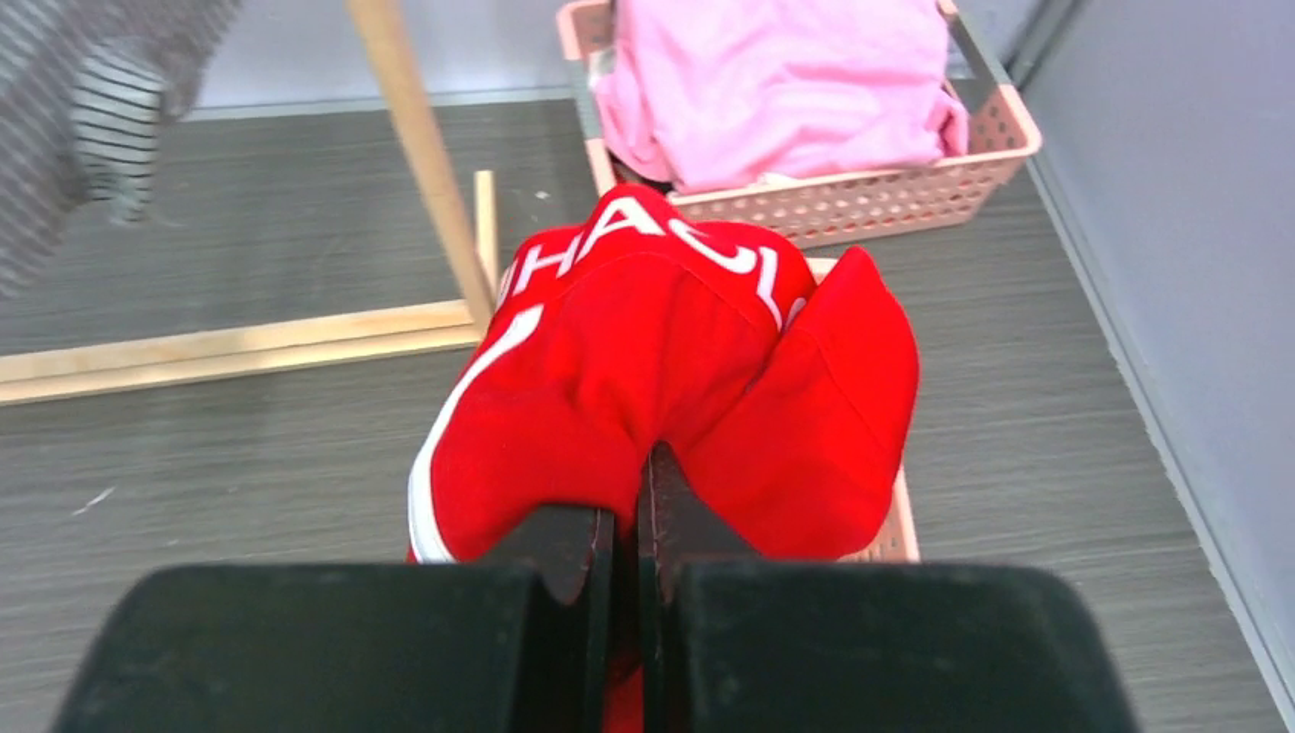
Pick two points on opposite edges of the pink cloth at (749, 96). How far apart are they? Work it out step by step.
Real size ≈ 23.9 cm
Edge pixels: (596, 96), (950, 96)
Size in pixels = 950 - 596 = 354 px
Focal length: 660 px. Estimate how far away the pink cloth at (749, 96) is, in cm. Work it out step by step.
Depth = focal length · real size / size in pixels = 660 · 23.9 / 354 = 44.6 cm
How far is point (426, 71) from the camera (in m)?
0.567
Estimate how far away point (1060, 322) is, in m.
0.468
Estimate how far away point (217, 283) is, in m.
0.477
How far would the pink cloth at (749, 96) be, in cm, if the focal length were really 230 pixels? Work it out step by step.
Depth = focal length · real size / size in pixels = 230 · 23.9 / 354 = 15.5 cm
